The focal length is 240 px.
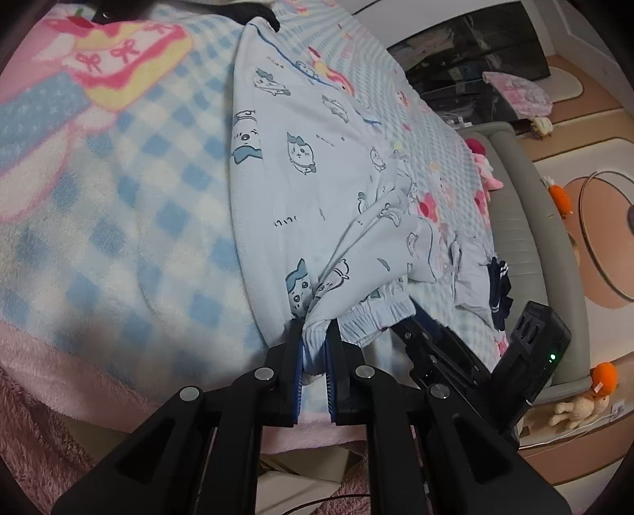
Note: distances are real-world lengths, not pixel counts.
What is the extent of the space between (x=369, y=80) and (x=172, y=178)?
1.840ft

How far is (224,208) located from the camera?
0.117 metres

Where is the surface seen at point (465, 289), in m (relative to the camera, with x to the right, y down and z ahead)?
(0.336, 0.056, 0.453)

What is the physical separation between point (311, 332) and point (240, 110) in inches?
5.73

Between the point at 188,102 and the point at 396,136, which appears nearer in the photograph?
the point at 188,102

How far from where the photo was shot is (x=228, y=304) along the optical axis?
10.9 cm

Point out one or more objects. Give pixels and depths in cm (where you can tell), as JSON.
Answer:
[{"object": "grey bed rail", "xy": [519, 222], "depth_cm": 80.6}, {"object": "checked bed blanket", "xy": [119, 222], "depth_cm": 8.1}, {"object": "round mat", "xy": [610, 238]}]

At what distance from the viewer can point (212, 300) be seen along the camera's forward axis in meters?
0.104

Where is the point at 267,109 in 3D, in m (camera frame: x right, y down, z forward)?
(-0.034, -0.122, 0.164)

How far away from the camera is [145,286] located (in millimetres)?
86

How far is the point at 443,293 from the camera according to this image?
1.185ft

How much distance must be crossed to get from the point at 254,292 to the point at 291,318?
2.3 cm

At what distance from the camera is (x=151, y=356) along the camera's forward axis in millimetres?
82

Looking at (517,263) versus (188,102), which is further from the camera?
(517,263)

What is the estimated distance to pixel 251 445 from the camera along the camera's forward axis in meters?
0.048

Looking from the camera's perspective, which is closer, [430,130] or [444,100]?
[430,130]

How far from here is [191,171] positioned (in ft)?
0.356

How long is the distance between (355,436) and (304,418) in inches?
4.18
